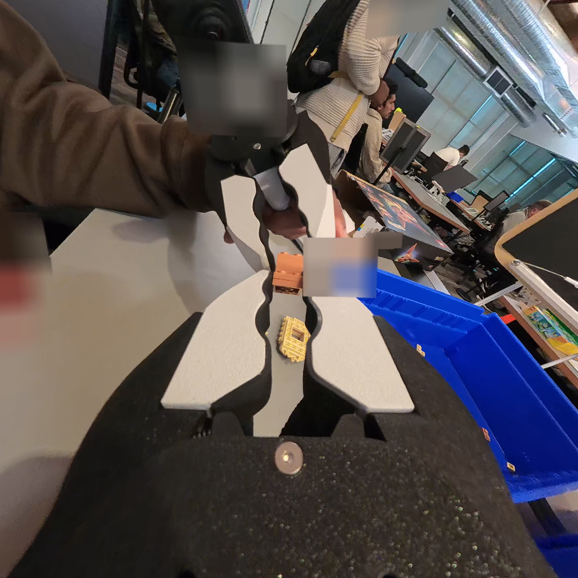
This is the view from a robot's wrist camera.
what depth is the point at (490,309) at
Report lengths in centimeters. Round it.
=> approximately 346 centimeters
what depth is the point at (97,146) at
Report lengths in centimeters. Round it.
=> approximately 27 centimeters
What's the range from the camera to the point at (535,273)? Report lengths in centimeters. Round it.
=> approximately 45 centimeters
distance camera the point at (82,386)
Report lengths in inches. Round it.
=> approximately 7 inches
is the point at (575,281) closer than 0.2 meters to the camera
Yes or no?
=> no
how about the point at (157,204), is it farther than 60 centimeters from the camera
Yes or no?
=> no
